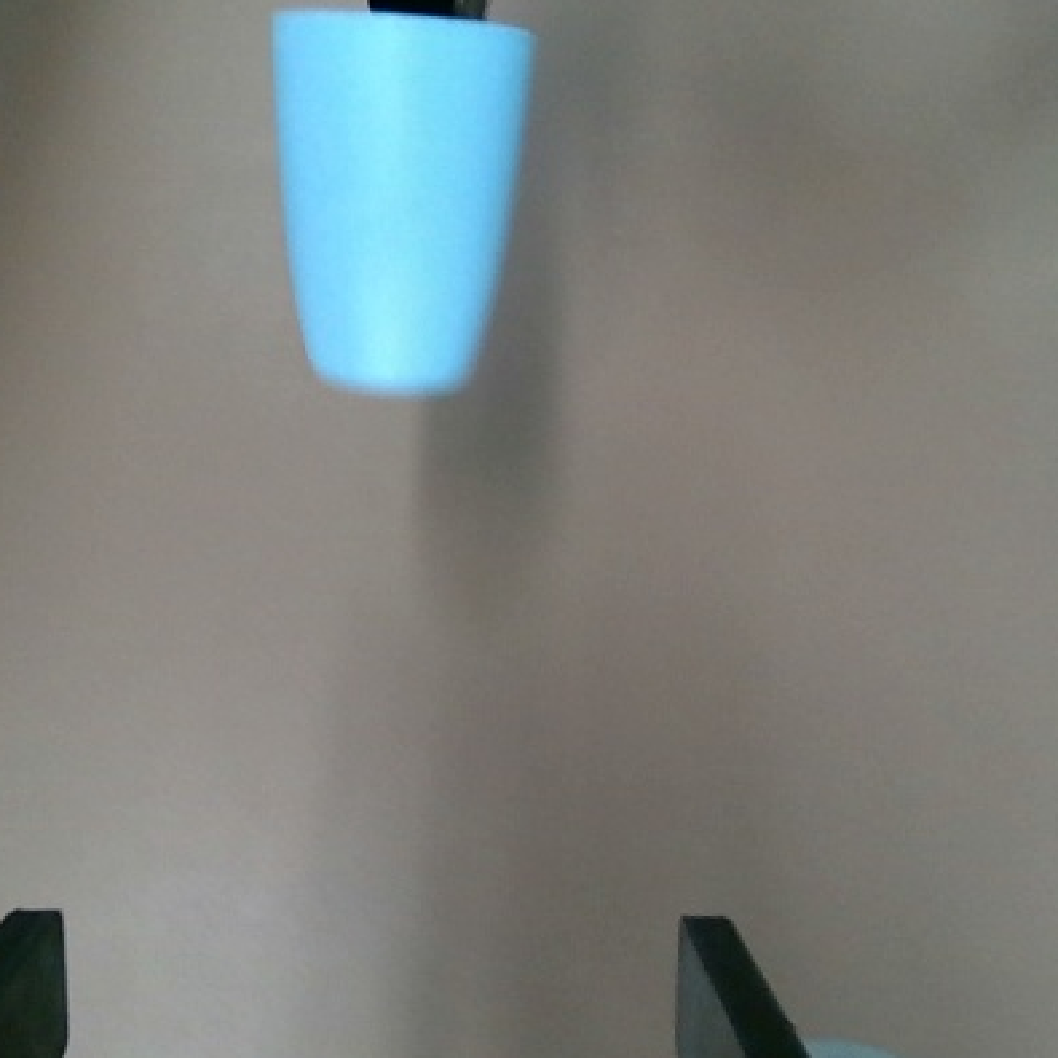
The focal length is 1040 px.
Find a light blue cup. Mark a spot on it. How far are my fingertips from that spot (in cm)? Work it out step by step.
Where the fingertips would meet: at (377, 934), depth ≈ 16.4 cm
Light blue cup: at (400, 108), depth ≈ 23.0 cm
Forward = object depth − fingertip depth = 23.0 − 16.4 = 6.6 cm
Right of the fingertips ≈ 0.1 cm
Down from the fingertips ≈ -15.9 cm
Total distance = √(forward² + right² + down²) = √(6.6² + 0.1² + (-15.9)²) = 17.2 cm
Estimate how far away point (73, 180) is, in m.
0.650
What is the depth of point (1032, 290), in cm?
66.3
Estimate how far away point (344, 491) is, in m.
0.581
